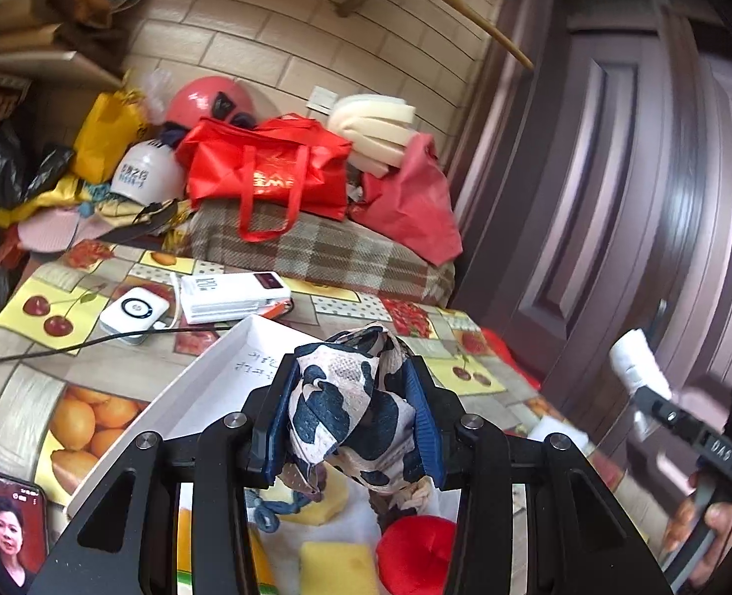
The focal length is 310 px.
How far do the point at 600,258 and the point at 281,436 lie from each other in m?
0.938

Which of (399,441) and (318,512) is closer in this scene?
(399,441)

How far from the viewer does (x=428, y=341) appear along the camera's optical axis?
59.1cm

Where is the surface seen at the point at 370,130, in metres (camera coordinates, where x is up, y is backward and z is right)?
(0.434, -0.714, 0.016)

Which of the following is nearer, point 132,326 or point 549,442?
point 549,442

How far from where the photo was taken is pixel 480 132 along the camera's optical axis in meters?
0.892

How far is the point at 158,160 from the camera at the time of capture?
55.1 cm

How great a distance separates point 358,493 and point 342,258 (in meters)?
0.596

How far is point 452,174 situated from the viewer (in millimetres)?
976

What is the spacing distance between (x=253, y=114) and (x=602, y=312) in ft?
3.534

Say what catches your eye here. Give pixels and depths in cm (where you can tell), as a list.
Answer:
- power bank (234, 297): 36.5 cm
- phone (5, 528)
- bunched navy-and-cream patterned cloth (346, 413): 8.4 cm
- yellow sponge (338, 577)
- white box (172, 403): 19.0 cm
- red ball (418, 557)

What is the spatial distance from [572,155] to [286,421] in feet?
3.678

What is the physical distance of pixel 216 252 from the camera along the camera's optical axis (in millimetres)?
628

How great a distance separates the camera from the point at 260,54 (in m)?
0.694

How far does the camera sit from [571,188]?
0.782 meters

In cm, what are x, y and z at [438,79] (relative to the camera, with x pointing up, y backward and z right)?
(85.8, -96.5, 29.8)

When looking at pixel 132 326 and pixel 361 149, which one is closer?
pixel 132 326

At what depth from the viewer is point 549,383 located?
2.480ft
